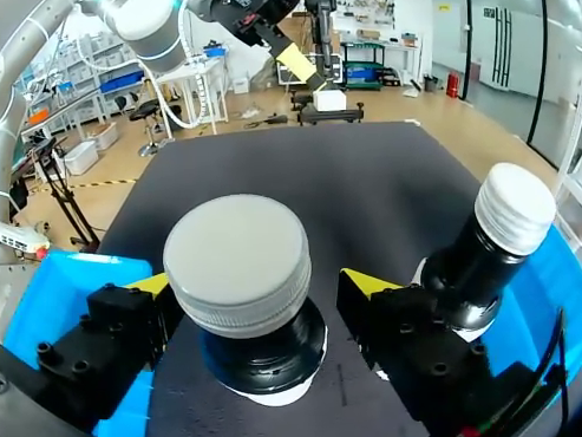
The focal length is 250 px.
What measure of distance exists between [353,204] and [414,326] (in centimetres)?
31.6

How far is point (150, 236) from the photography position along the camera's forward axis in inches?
12.89

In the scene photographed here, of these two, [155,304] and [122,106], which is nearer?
[155,304]

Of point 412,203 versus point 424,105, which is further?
point 424,105

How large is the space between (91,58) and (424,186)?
4.909m

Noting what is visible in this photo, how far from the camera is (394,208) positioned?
358mm

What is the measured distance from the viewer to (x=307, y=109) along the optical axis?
2315mm

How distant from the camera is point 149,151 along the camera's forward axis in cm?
217.4

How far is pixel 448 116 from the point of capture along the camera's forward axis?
2568 mm

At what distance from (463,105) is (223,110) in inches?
138.40

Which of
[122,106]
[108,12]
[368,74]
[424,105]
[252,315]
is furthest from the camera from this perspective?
[368,74]

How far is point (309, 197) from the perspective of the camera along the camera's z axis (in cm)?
38.6

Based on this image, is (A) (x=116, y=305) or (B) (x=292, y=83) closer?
(A) (x=116, y=305)

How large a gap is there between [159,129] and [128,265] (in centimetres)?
283.9

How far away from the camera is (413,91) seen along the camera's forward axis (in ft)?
10.513

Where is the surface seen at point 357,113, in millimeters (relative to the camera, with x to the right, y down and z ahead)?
(666, -1007, 2244)

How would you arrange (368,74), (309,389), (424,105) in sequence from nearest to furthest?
1. (309,389)
2. (424,105)
3. (368,74)

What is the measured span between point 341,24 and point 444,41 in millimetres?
1930

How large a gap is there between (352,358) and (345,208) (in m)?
0.217

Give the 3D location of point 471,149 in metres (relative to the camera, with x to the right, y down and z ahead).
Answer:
(1.846, -0.616, 1.970)

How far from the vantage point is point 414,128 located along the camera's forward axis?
0.568 meters

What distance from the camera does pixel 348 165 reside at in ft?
1.469

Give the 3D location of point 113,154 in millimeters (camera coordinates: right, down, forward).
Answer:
(-1987, -667, 2227)
